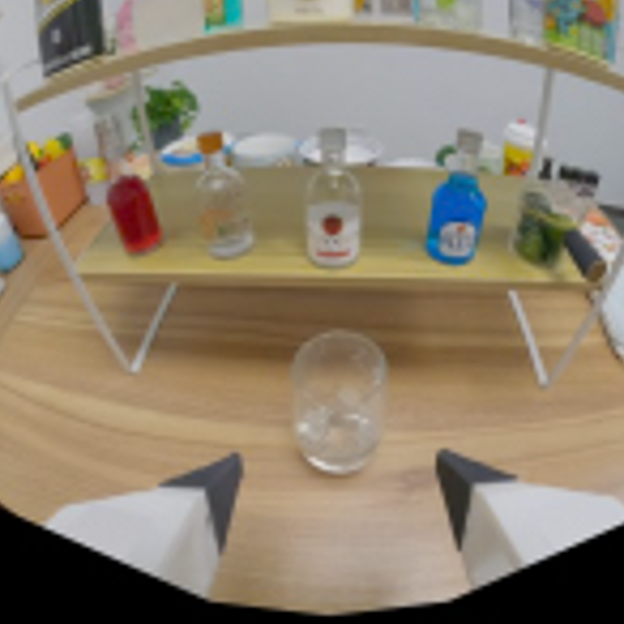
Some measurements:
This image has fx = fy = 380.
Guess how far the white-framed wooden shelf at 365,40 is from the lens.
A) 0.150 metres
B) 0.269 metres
A
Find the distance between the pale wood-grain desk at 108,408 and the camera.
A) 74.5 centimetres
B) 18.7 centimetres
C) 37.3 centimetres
C
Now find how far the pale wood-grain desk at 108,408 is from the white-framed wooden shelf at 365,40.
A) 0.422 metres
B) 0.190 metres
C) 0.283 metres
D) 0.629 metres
A
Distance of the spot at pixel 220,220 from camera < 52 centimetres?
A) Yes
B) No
A
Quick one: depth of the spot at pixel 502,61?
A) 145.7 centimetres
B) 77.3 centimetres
A
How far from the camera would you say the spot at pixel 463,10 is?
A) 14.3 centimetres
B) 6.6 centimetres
A
